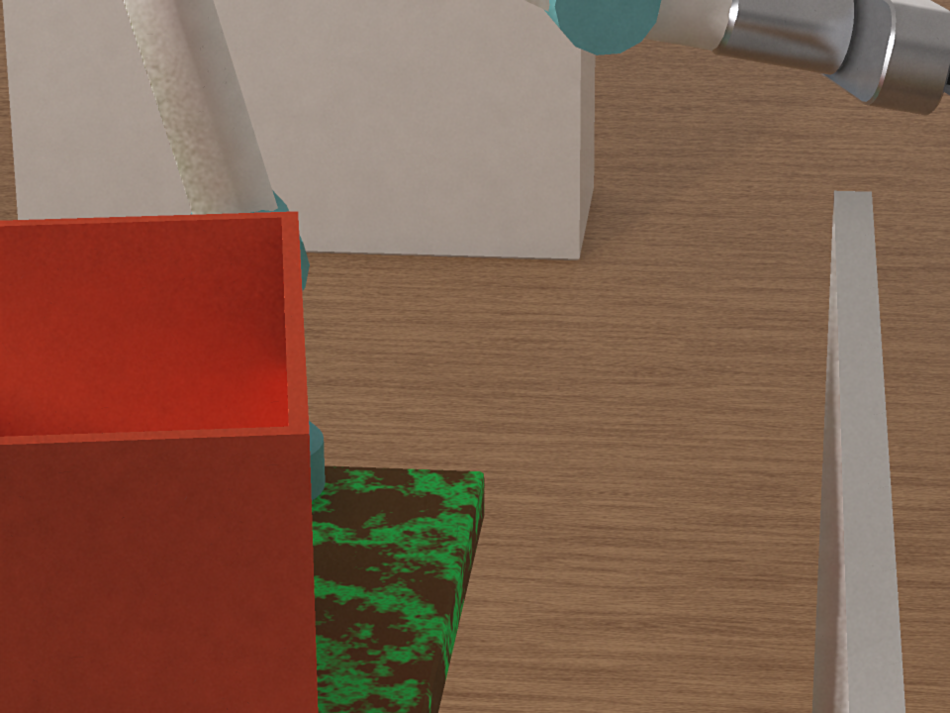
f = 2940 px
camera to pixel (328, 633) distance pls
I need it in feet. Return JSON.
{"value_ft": 4.8}
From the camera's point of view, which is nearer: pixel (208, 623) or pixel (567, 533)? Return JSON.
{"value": "pixel (208, 623)"}
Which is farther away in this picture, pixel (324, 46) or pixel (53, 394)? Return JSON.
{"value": "pixel (324, 46)"}
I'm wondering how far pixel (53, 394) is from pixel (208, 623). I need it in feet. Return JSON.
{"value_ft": 0.9}
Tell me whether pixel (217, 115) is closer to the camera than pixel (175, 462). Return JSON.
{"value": false}
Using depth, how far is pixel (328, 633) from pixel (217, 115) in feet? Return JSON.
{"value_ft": 0.9}
